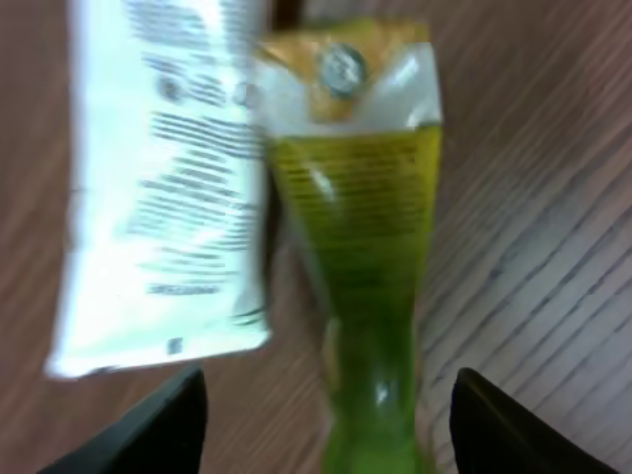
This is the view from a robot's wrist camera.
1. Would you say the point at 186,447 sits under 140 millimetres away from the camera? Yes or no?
Yes.
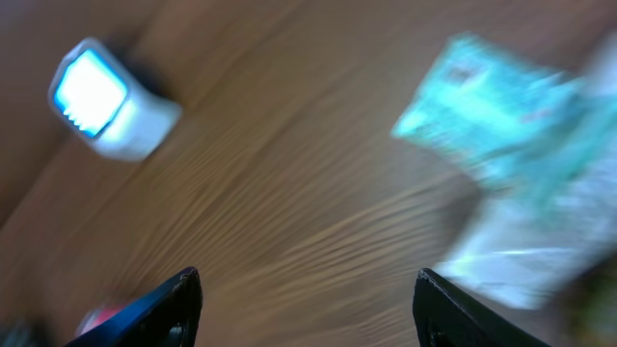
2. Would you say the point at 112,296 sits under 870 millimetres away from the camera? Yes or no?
Yes.
